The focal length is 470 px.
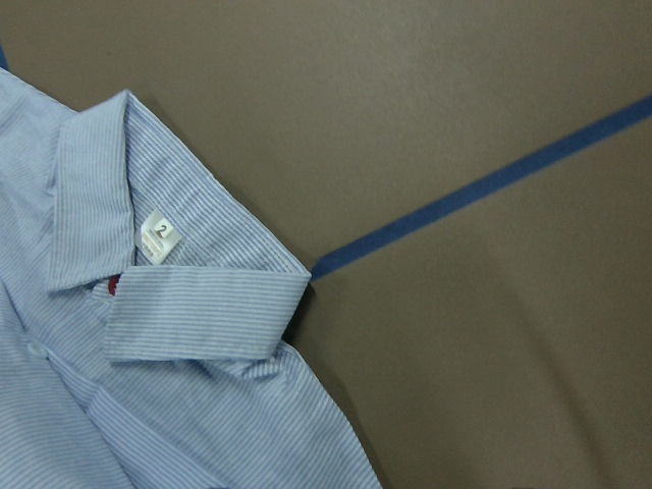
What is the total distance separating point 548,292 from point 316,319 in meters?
0.115

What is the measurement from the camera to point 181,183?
269 mm

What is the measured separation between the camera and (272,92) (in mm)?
271

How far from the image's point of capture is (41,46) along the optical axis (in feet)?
1.011

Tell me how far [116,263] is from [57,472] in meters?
0.110

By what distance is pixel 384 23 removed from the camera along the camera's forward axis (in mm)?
264

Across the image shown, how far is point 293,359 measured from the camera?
0.792ft

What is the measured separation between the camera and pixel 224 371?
244 millimetres

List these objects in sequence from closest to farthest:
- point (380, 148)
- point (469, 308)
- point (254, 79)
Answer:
point (469, 308) → point (380, 148) → point (254, 79)

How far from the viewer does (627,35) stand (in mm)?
238

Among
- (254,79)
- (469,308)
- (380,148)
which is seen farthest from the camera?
(254,79)

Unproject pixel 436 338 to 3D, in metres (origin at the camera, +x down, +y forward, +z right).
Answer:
(0.047, 0.233, 0.054)

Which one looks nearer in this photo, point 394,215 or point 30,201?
point 394,215

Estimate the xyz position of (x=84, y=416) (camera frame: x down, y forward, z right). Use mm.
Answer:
(94, 255, -132)

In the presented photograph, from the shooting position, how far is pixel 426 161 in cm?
24.8

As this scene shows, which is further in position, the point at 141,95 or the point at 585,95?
the point at 141,95

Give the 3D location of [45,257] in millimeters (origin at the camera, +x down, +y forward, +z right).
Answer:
(9, 281, -169)

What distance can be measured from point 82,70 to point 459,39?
23.2 cm

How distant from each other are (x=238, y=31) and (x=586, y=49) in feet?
0.630

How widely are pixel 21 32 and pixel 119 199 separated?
0.148m

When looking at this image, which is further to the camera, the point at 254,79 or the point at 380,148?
the point at 254,79

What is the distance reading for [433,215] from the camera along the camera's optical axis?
0.796 feet

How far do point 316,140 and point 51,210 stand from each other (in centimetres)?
16.7
